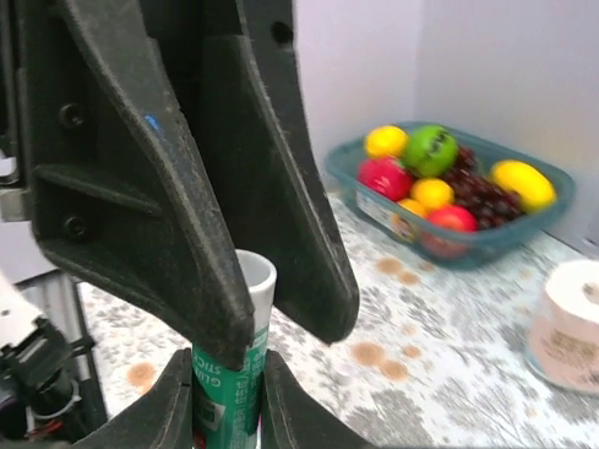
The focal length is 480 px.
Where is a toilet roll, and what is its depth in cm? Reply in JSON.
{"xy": [576, 341], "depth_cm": 49.0}
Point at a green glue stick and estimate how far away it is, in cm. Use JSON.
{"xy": [226, 396], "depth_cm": 12.4}
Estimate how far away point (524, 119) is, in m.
0.740
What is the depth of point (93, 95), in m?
0.125
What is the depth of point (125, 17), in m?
0.105
